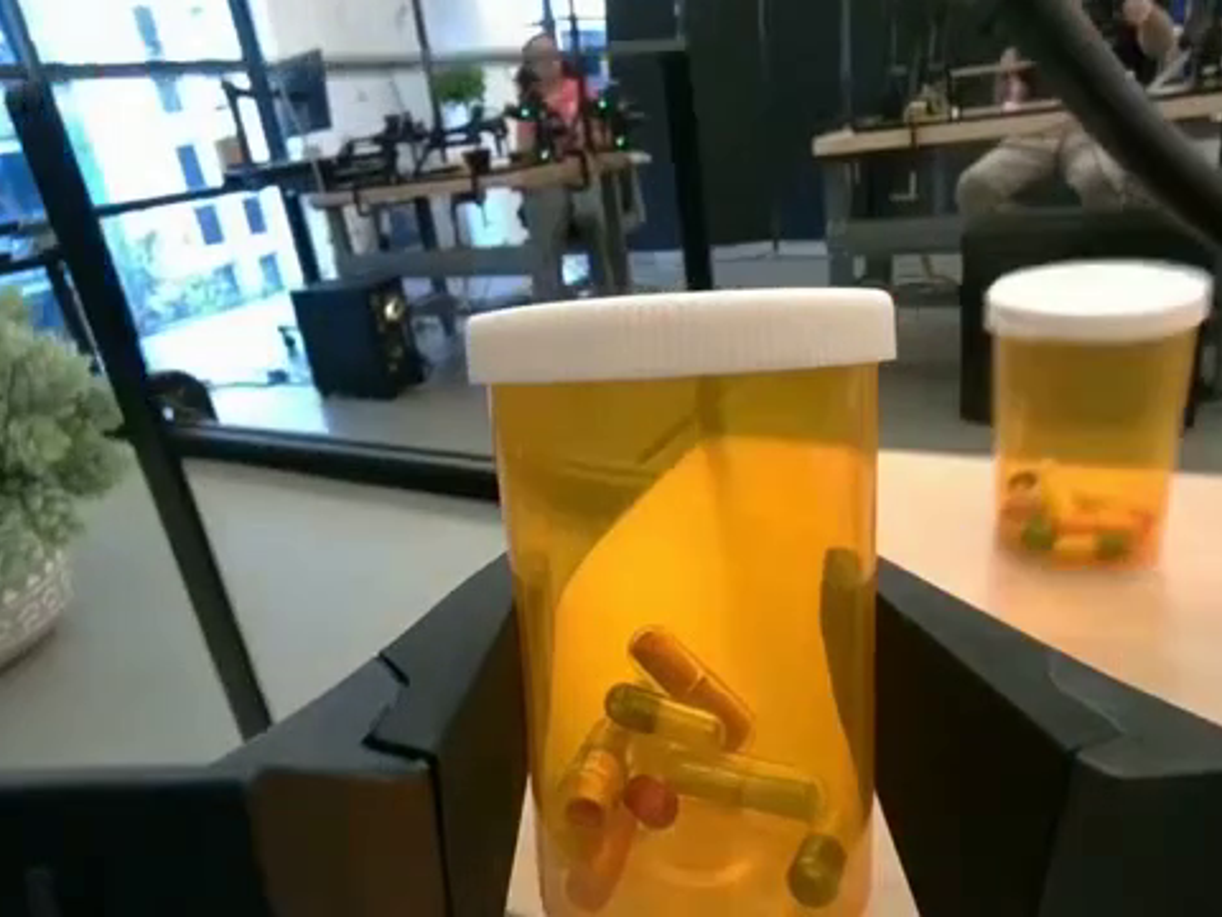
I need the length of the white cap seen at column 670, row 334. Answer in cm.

~4.1 cm

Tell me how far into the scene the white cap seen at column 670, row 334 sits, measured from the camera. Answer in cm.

~7.3 cm

